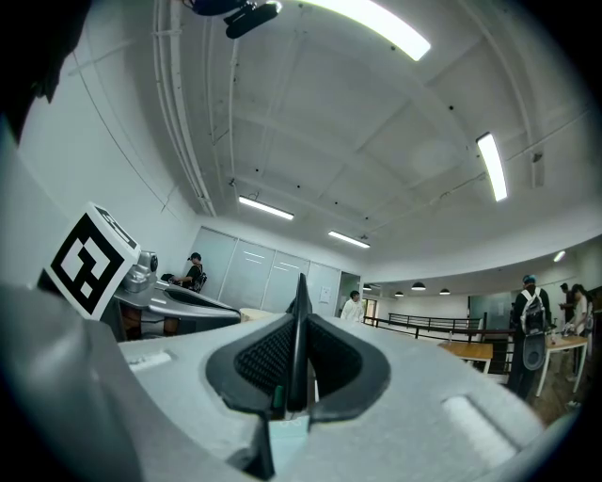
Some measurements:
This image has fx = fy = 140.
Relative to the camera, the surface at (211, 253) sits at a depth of 3212 mm.
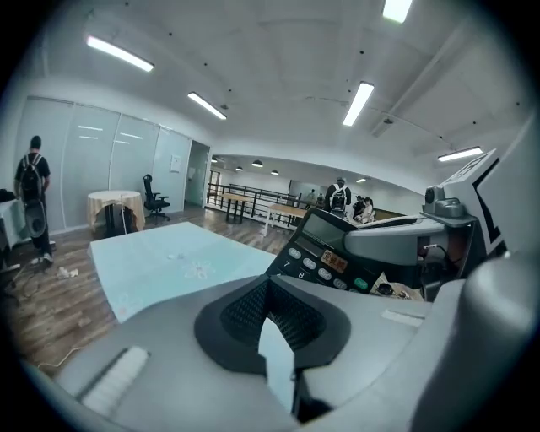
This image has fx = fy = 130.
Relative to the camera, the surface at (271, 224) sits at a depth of 4093 mm.
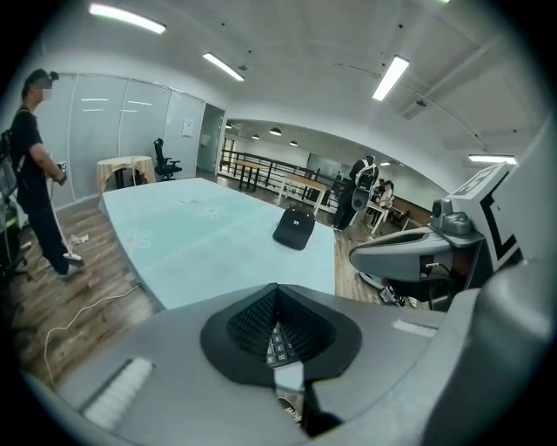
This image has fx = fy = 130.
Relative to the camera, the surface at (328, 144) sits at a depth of 4611 mm.
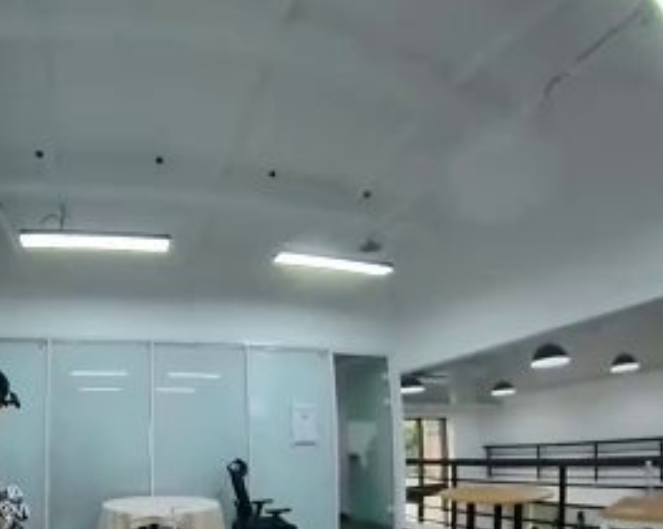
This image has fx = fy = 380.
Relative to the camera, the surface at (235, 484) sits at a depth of 3048 mm.
